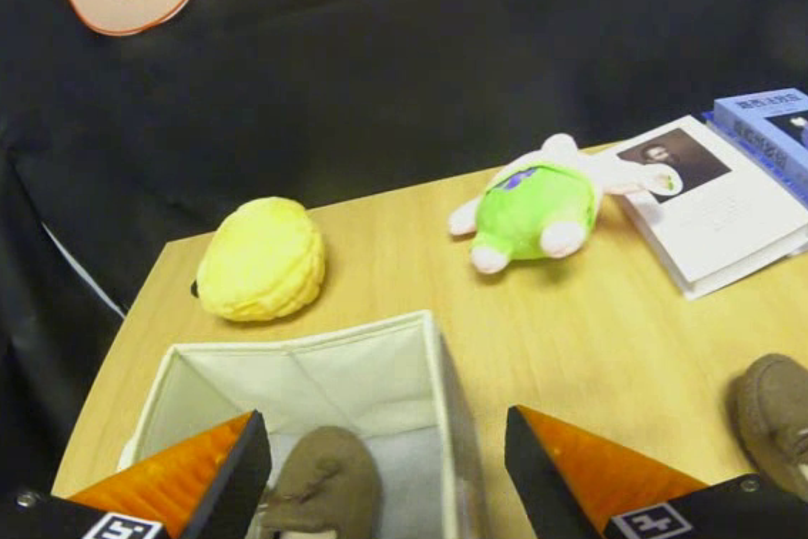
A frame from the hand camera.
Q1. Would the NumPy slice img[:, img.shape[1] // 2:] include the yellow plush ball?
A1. no

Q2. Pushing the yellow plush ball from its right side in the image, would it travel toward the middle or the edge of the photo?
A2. the edge

